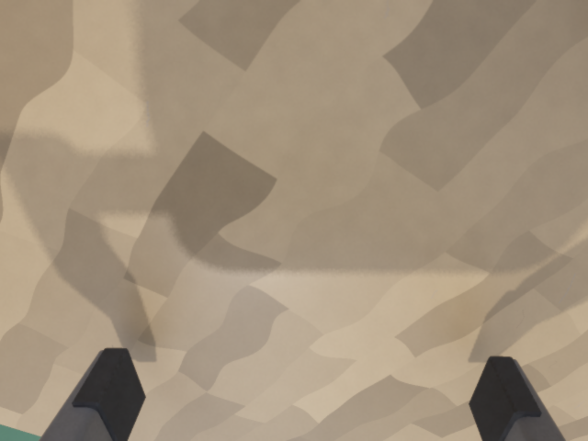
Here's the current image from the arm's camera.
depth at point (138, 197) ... 3.4 in.
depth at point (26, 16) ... 2.7 in.
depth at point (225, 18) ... 2.6 in.
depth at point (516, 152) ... 3.0 in.
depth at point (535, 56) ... 2.6 in.
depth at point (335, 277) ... 3.9 in.
